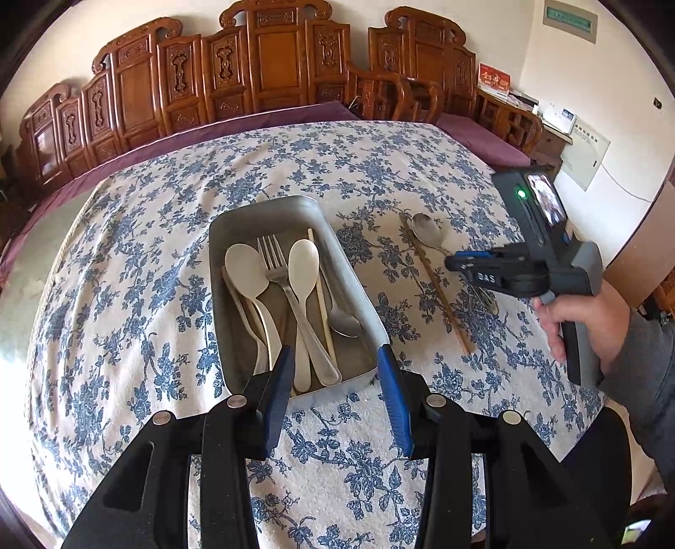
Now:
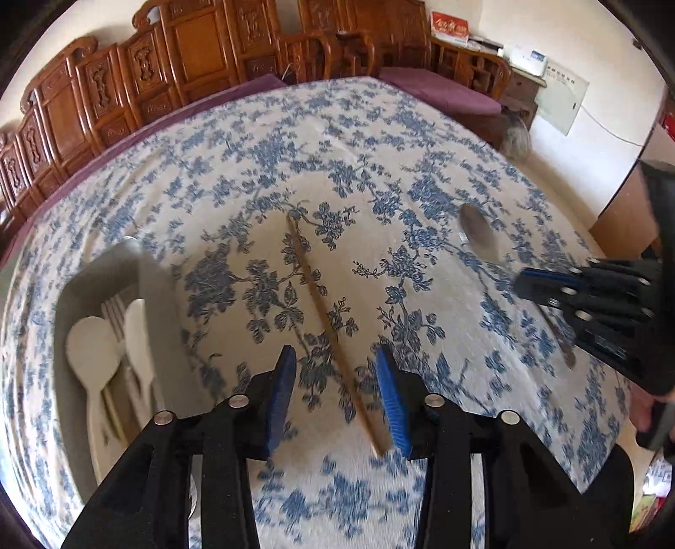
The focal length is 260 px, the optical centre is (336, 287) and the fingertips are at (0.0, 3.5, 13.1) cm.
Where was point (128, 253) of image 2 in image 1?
[295, 207]
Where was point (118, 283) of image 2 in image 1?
[278, 226]
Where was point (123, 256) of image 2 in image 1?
[289, 208]
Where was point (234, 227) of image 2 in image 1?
[362, 214]
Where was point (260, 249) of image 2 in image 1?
[385, 231]
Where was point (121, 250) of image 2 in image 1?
[289, 202]
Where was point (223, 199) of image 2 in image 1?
[348, 194]
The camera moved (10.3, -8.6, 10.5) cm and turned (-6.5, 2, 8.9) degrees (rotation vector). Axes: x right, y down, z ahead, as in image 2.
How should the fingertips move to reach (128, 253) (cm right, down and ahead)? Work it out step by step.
In image 1: (295, 207)
Lens distortion: too large to triangulate
Depth by eye ≈ 16.7 cm
Right of the camera ≈ -17.8 cm
Down from the camera ≈ -2.9 cm
From the fingertips = (right, down, depth) − fingertips = (-17.8, -2.9, 16.7) − (0.0, 3.5, 13.1) = (-17.8, -6.4, 3.6) cm
Between the fingers? no
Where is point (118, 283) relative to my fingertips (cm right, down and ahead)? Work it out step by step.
In image 1: (278, 226)
Lens distortion: too large to triangulate
Depth by eye ≈ 18.2 cm
Right of the camera ≈ -20.8 cm
Down from the camera ≈ -0.4 cm
From the fingertips = (right, down, depth) − fingertips = (-20.8, -0.4, 18.2) − (0.0, 3.5, 13.1) = (-20.8, -3.9, 5.1) cm
Between the fingers? no
